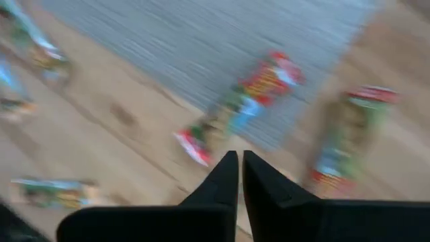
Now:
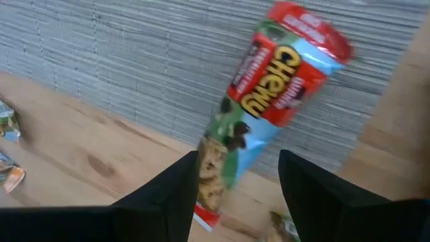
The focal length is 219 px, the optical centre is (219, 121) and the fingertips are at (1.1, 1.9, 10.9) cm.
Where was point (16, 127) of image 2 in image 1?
[62, 70]
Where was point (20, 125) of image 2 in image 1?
[70, 71]
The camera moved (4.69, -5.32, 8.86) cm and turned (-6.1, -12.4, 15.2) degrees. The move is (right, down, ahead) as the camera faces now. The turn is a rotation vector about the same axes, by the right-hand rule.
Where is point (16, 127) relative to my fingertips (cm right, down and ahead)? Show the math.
Match in image 1: (62, 70)
Lens distortion: small
With the camera's turn undone = (62, 70) rotated by (6.1, 12.4, -15.2) degrees = (113, 86)
Shift in x = 113 - 16 = 97 px
Pixels from centre = 113 - 219 = -106 px
Depth = (focal length * move right - pixels from centre * move ahead) / shift = (219 * 4.69 - (-106) * 8.86) / 97 = (1027.11 - (-939.16)) / 97 = 1966.27 / 97 = 20.3 cm
Right of the camera ~ -19.1 cm
Down from the camera ~ 0.5 cm
Offset = (right, down, depth) - fingertips = (-19.1, 0.5, 20.3) - (1.1, 1.9, 10.9) = (-20.2, -1.4, 9.4) cm
If I closed now, would that point be between the fingertips? no
